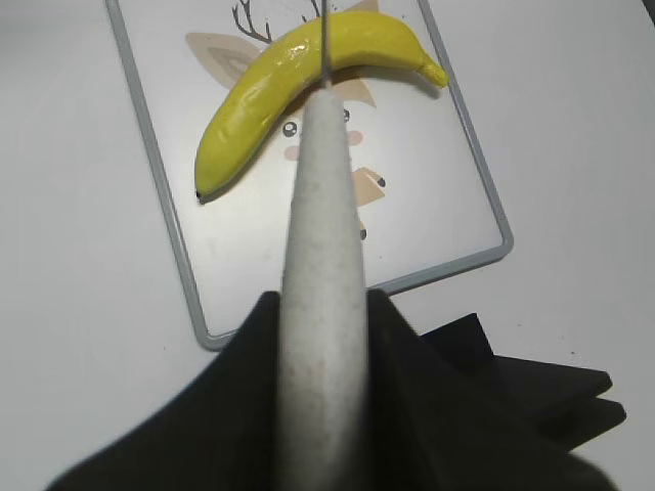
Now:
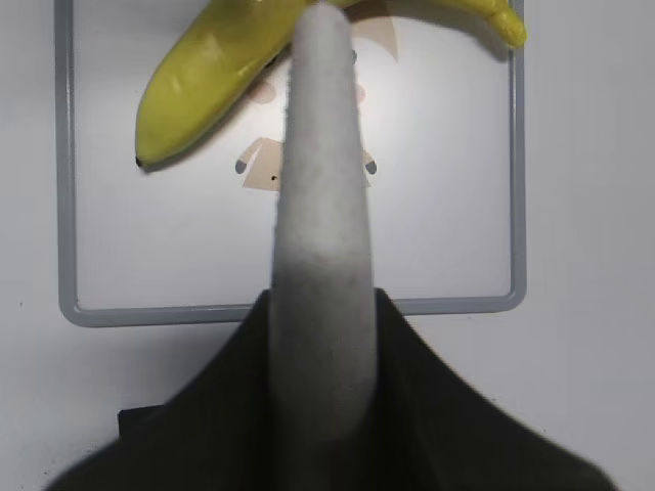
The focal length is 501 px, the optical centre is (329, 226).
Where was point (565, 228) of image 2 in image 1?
[524, 190]
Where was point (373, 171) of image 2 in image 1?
[383, 184]
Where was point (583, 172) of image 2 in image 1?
[523, 149]
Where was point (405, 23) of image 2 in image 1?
[371, 81]
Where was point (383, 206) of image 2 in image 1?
[397, 207]
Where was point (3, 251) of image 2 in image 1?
[142, 311]
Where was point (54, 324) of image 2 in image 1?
[190, 355]
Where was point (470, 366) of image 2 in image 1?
[493, 304]
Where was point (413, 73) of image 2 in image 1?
[390, 114]
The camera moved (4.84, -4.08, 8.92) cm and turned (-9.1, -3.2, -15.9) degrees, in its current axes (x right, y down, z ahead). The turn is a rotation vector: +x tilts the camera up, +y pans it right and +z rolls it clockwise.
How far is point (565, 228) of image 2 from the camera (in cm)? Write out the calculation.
Same point in image 1: (524, 190)
Lens distortion: small
With the camera's turn undone = (524, 190) rotated by (9.1, 3.2, 15.9) degrees = (574, 169)
Shift in y = 169 − 228 = -59 px
Pixels from centre = 169 − 226 = -57 px
Depth = (focal length × move down − pixels from centre × move ahead) / shift = (501 × (-4.08) − (-57) × 8.92) / (-59) = (-2044.08 − (-508.44)) / (-59) = -1535.64 / (-59) = 26.0 cm
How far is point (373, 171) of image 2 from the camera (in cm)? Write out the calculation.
Same point in image 1: (383, 184)
Lens distortion: small
With the camera's turn undone = (383, 184) rotated by (9.1, 3.2, 15.9) degrees = (434, 124)
Shift in x = 434 − 373 = 61 px
Pixels from centre = 434 − 329 = 105 px
Depth = (focal length × move right − pixels from centre × move ahead) / shift = (501 × 4.84 − 105 × 8.92) / 61 = (2424.84 − 936.6) / 61 = 1488.24 / 61 = 24.4 cm
